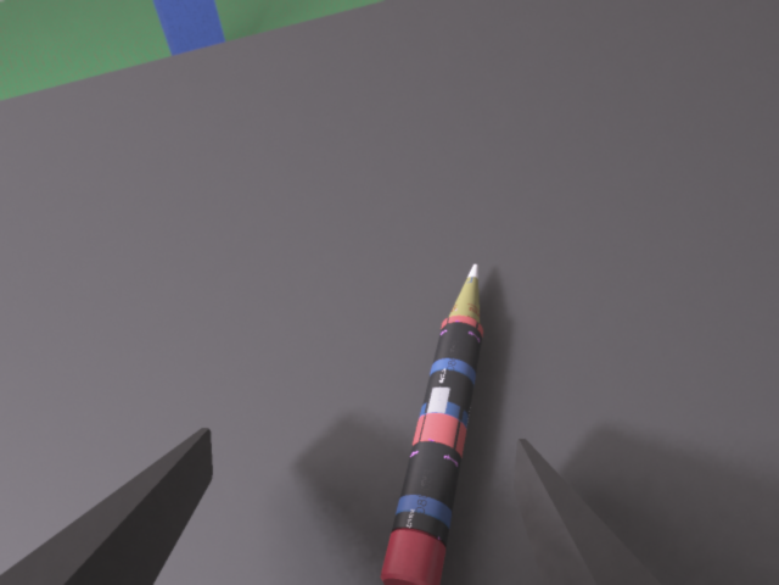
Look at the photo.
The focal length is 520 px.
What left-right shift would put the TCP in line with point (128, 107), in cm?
Around 20 cm left.

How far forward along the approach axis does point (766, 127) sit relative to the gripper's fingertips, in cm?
Around 20 cm to go.

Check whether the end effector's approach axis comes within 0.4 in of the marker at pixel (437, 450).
no

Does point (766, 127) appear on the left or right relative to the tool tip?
Confirmed: right.

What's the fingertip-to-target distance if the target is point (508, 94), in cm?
Roughly 31 cm.

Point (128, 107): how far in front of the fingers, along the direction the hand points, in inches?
Close to 10 in.

